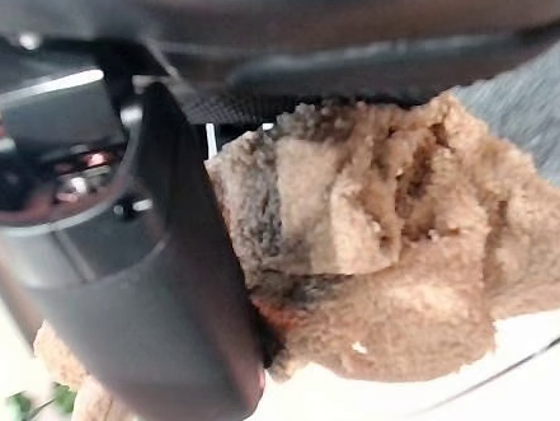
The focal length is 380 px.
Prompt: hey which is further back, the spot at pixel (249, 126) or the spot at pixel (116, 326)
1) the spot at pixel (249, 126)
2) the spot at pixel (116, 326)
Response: 1

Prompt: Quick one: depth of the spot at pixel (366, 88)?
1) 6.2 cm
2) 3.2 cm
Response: 1

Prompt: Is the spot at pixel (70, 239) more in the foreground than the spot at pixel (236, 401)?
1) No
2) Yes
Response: 2

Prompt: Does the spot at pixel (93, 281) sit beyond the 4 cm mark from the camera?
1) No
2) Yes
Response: 2

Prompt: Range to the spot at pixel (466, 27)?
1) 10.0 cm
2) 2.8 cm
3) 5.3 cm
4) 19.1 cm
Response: 3

